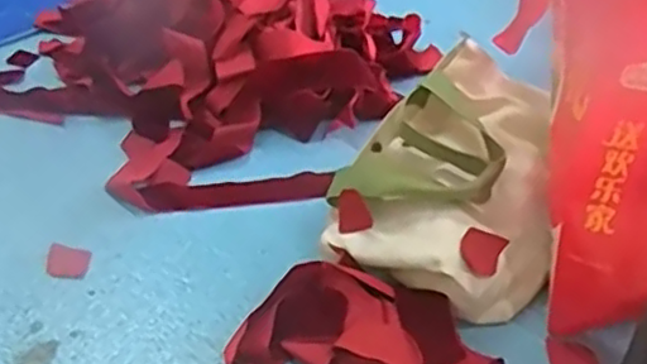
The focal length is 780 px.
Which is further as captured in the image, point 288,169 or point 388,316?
point 288,169

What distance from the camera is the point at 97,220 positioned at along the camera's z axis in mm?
676

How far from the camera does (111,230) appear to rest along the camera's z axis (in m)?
0.667

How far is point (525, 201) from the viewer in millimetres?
598

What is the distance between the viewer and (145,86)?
833 millimetres

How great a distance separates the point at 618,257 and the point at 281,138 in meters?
0.361

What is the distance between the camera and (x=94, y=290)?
0.601 meters

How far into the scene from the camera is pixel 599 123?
0.513m

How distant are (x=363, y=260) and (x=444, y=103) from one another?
0.551 ft

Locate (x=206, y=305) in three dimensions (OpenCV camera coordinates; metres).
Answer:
(-0.091, 0.096, 0.592)

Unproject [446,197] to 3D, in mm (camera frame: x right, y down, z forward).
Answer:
(92, 13, 591)

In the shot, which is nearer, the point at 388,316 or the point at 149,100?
the point at 388,316

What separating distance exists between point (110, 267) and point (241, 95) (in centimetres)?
25.0

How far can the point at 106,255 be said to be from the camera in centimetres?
63.5

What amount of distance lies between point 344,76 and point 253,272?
0.879ft

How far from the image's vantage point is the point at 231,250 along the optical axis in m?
0.640

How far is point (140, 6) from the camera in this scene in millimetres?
924

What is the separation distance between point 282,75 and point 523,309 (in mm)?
340

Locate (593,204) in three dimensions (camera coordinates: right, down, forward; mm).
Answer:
(179, 16, 528)

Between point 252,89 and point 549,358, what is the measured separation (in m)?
0.396
